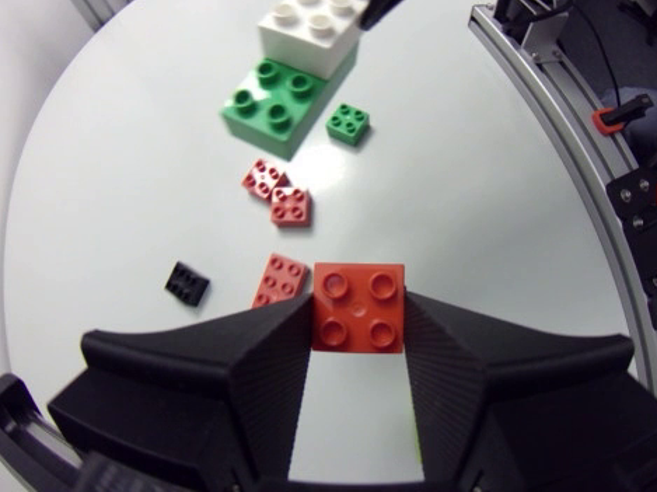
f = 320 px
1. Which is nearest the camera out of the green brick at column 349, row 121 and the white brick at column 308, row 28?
The white brick, it seems.
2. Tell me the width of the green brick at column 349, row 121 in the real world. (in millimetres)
Around 35 millimetres across.
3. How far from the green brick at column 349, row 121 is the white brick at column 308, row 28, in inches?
Around 7.8 inches.
